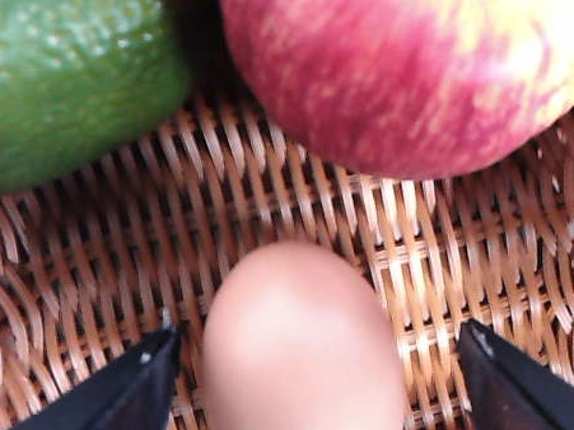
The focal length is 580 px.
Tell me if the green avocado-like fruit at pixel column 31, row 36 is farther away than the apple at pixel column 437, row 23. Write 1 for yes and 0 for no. 1
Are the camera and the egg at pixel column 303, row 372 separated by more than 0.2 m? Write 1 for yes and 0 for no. 0
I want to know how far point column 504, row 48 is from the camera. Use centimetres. approx. 7.6 cm
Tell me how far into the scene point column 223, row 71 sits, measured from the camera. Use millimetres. approx. 143 mm
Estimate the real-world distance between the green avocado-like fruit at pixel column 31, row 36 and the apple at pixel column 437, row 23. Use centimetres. approx. 6.5 cm
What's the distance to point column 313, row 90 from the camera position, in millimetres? approx. 86 mm
